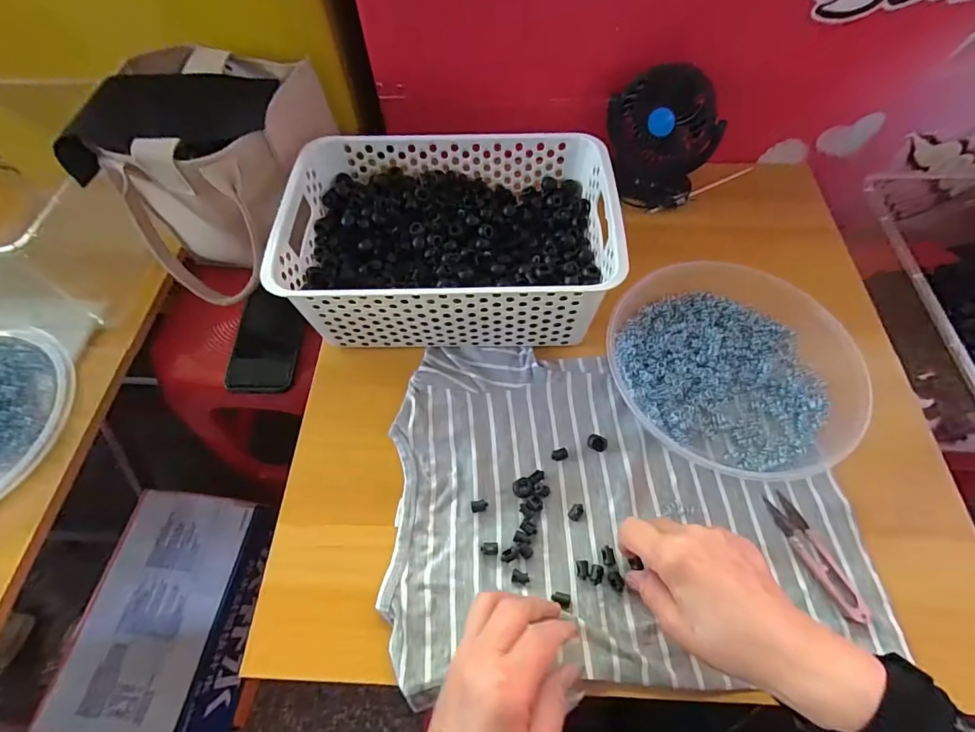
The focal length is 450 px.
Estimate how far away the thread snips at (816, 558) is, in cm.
36.4
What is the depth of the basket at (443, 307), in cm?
46.3
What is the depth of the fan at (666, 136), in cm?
52.0
